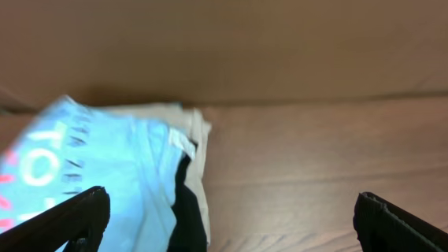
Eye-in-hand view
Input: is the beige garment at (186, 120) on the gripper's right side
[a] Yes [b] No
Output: b
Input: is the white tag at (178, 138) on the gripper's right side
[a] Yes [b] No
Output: b
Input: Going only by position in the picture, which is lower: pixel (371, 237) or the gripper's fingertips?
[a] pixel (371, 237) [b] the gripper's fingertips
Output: a
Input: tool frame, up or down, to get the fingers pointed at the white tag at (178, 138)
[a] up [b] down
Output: b
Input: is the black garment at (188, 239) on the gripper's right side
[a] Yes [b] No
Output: b
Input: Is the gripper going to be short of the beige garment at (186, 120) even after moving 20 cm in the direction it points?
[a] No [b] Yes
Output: b
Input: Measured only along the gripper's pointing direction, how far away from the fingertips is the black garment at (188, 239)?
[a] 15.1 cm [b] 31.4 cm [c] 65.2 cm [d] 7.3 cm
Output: a
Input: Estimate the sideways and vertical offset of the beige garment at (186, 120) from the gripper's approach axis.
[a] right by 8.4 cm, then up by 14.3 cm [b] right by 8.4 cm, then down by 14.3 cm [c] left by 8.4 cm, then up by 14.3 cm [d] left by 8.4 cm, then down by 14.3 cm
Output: d
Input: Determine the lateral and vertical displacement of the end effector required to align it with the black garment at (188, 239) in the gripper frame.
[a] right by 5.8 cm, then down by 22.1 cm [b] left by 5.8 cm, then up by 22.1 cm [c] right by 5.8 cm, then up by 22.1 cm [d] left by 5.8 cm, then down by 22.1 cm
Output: d
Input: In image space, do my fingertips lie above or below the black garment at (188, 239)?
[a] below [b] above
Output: b
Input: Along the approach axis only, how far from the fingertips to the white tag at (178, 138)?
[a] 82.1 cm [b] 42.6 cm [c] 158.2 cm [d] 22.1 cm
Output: d
